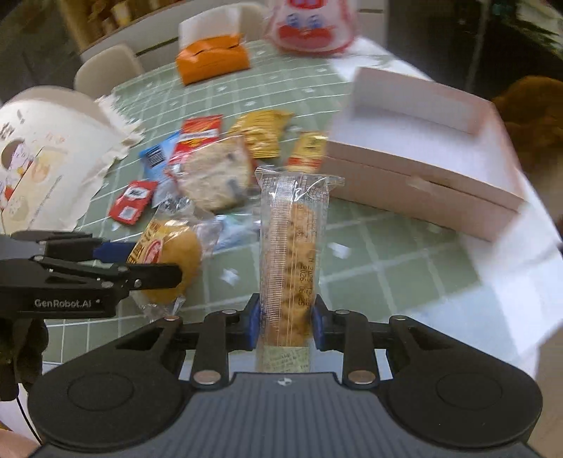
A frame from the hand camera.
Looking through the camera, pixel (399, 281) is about 0.20 meters away.
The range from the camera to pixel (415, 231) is 0.23 meters.
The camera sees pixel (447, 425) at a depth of 0.03 meters.
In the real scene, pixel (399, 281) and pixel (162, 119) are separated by 0.45 meters, point to point.
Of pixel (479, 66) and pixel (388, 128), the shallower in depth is pixel (388, 128).
